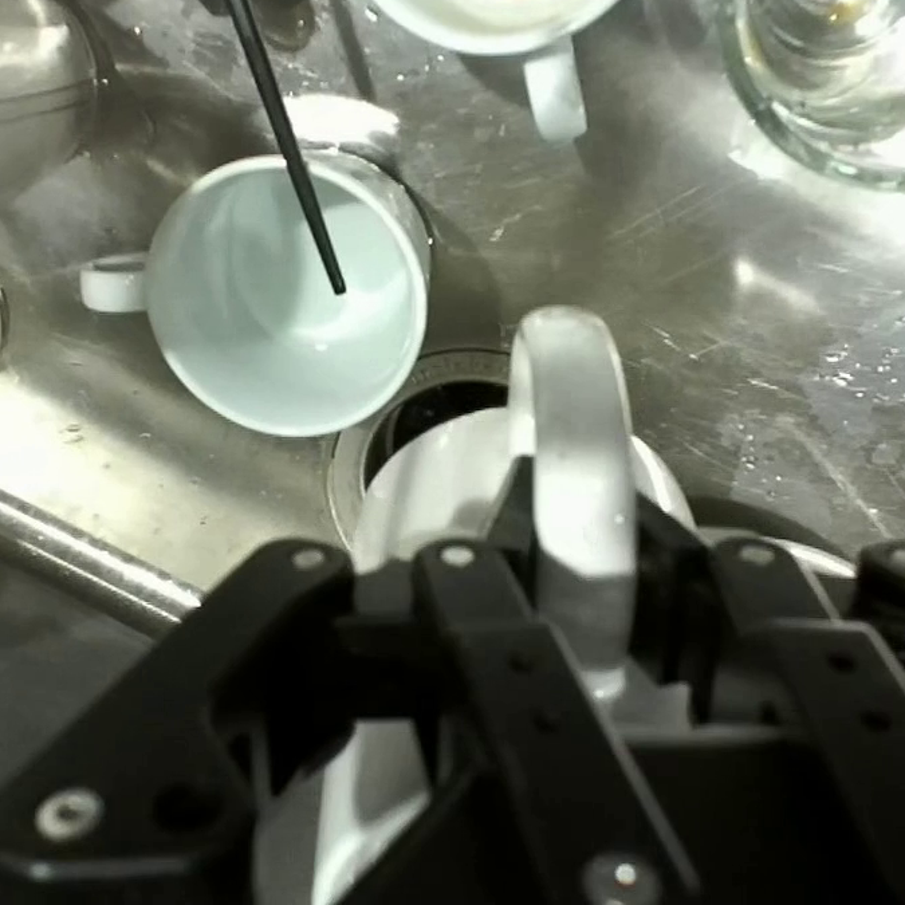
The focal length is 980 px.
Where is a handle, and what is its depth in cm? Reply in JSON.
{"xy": [554, 78], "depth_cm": 26.9}
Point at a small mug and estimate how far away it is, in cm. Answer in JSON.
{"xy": [291, 353], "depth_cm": 35.3}
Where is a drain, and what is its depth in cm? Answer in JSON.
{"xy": [459, 384], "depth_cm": 38.0}
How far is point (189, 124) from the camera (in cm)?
35.5
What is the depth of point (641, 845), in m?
0.07
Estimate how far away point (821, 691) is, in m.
0.09
